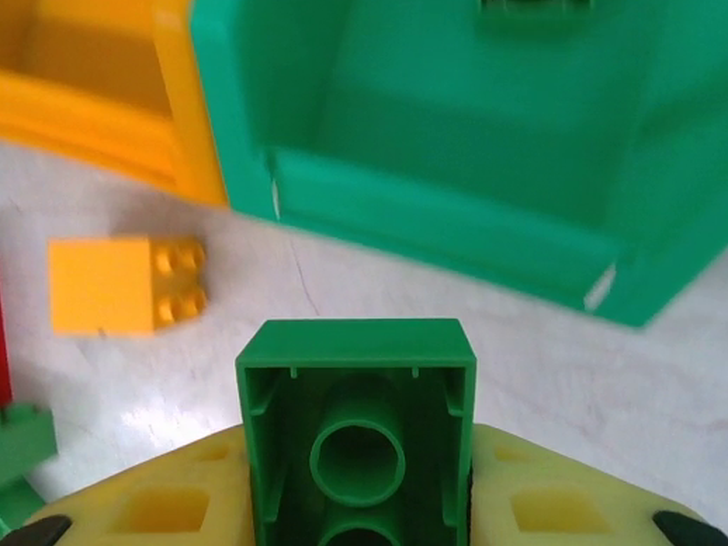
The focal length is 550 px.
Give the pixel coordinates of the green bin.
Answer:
(470, 192)

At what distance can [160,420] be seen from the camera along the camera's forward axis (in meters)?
0.211

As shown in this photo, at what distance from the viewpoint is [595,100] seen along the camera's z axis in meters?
0.171

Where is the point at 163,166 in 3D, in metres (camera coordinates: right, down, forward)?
(-0.060, -0.032, 0.163)

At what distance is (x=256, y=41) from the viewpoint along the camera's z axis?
123 mm

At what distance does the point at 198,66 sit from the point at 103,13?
0.361ft

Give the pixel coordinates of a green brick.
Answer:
(357, 433)

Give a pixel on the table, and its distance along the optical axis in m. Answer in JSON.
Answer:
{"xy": [694, 376], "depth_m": 0.175}

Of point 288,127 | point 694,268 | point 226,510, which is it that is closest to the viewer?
point 226,510

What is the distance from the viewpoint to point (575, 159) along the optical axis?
0.568ft

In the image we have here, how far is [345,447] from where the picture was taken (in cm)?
8.9

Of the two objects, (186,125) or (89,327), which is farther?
(89,327)

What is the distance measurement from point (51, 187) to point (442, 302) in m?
0.158

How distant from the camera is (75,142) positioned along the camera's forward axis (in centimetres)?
16.9

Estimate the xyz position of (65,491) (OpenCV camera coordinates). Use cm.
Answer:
(-12.1, 8.9, 22.2)

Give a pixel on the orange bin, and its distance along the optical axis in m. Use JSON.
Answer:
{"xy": [63, 52], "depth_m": 0.201}

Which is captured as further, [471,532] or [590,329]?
[590,329]

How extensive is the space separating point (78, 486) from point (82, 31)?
0.178 m

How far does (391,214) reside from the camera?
147mm

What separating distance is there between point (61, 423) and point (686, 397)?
0.748 ft

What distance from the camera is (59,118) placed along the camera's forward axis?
0.535 ft
